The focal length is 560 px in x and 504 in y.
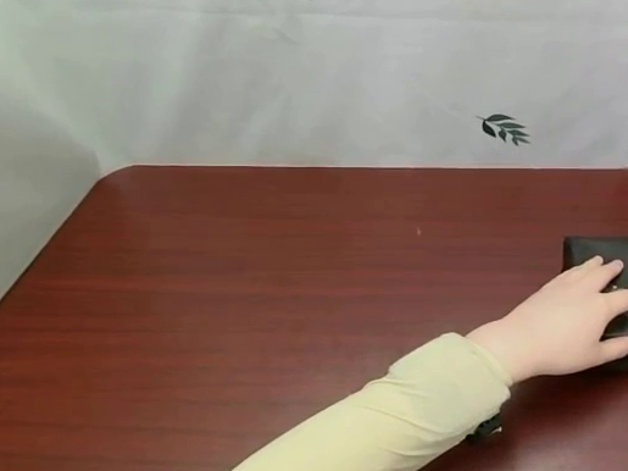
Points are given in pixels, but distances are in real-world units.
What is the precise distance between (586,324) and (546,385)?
11.8 cm

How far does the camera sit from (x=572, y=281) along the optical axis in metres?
0.406

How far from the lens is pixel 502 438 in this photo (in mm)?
426

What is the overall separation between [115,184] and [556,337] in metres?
0.600

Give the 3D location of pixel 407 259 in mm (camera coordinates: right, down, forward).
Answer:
(95, 28, 587)

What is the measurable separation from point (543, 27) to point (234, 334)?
437 mm

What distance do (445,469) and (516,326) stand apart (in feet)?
0.491

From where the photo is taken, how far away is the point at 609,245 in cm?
45.7

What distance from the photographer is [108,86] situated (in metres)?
0.670

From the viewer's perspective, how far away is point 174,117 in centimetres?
70.1

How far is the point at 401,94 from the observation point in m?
0.604

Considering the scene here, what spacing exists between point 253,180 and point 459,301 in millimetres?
336

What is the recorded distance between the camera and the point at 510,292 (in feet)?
1.718

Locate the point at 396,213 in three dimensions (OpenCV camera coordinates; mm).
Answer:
(92, -28, 644)

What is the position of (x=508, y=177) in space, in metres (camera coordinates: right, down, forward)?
(0.234, -0.080, 0.662)

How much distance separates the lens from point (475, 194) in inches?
25.41

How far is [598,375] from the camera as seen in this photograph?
444 millimetres
